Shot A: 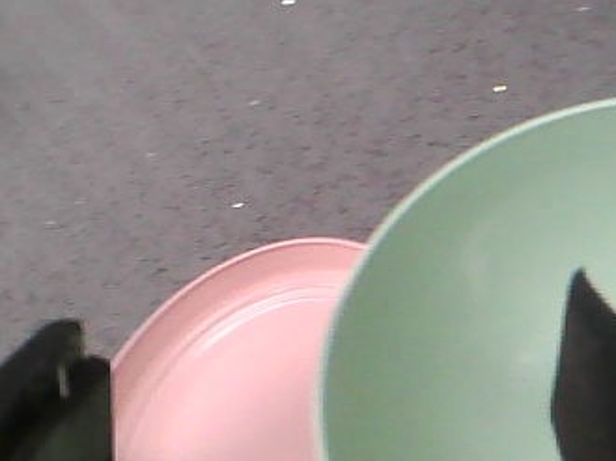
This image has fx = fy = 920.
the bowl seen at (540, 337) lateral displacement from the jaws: Right 9 cm.
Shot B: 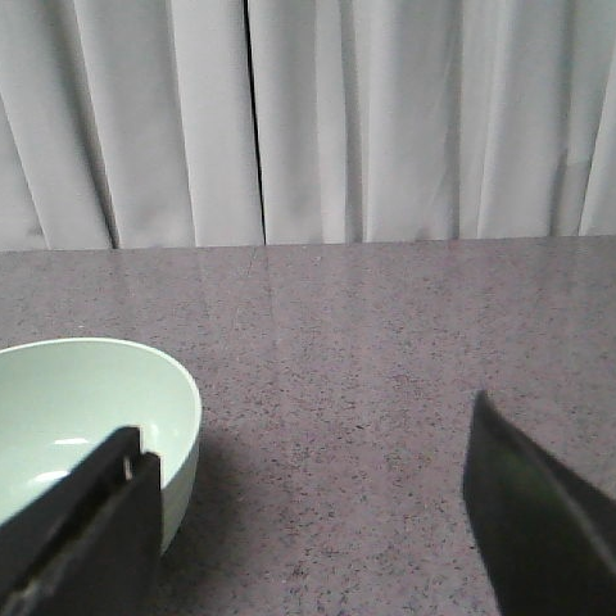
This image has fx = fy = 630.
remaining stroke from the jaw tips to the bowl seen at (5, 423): 27 cm.
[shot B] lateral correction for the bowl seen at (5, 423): Left.
